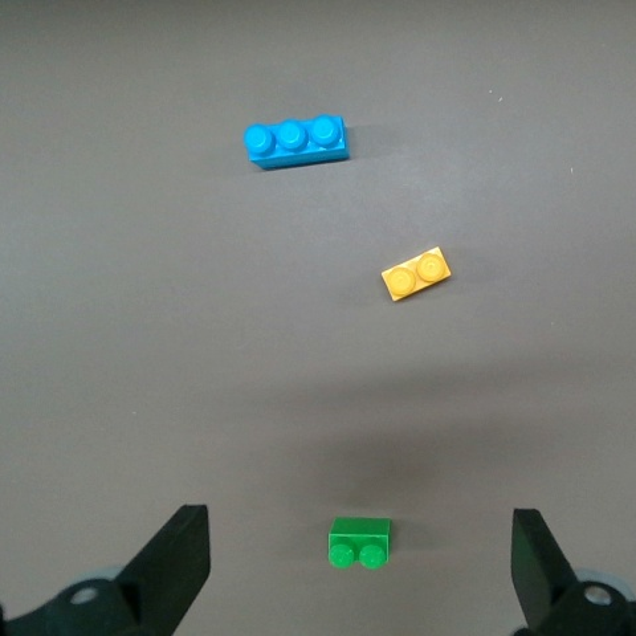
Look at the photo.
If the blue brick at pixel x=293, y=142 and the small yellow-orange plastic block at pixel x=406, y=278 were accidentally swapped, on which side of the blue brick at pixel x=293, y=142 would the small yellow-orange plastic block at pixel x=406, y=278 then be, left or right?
Left
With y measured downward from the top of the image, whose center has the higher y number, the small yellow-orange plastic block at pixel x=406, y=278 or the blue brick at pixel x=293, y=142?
The small yellow-orange plastic block
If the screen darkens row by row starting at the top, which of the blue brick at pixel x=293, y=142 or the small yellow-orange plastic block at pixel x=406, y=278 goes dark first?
The blue brick
